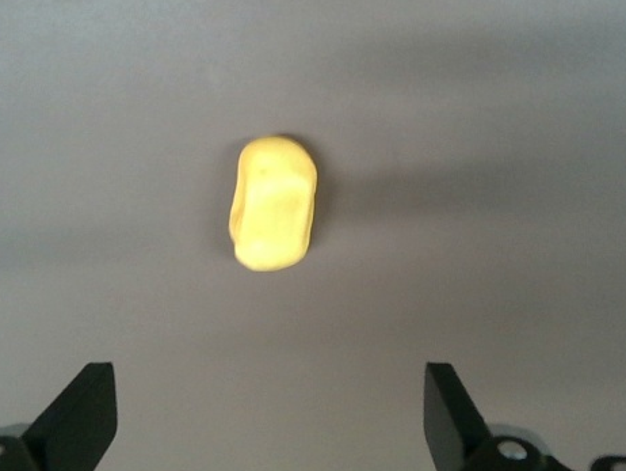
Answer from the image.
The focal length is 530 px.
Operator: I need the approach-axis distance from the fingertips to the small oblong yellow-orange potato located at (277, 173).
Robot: 19.2 centimeters
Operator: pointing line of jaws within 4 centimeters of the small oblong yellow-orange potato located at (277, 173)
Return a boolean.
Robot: false
